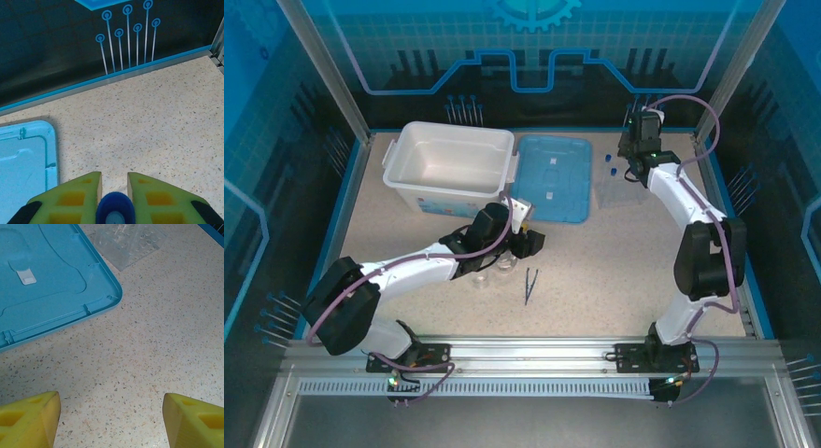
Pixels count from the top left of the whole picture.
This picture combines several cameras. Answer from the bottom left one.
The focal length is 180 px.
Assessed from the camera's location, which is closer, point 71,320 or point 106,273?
point 71,320

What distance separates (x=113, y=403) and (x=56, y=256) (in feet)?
0.785

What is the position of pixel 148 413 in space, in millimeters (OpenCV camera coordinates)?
(45, 96, 225)

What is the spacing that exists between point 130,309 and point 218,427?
236 millimetres

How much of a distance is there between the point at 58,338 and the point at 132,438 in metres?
0.150

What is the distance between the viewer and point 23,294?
24.3 centimetres

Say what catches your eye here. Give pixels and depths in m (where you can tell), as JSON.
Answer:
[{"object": "flat light-blue lid", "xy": [20, 284], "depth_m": 0.248}, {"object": "clear rack", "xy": [127, 243]}]

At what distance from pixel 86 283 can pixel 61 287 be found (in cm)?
4.0

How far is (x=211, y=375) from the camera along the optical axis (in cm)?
28.1

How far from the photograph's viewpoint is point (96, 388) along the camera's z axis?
22.0 centimetres

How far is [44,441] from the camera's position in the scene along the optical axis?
7.3cm

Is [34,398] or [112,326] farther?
[112,326]

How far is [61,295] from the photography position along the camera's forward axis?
0.260m

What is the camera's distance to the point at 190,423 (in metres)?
0.063

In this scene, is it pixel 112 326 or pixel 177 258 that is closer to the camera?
pixel 112 326

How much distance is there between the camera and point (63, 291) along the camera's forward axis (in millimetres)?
263

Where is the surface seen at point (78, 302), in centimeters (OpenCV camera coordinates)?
(-4.9, -4.9, 26.4)

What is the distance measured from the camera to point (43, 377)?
208 mm
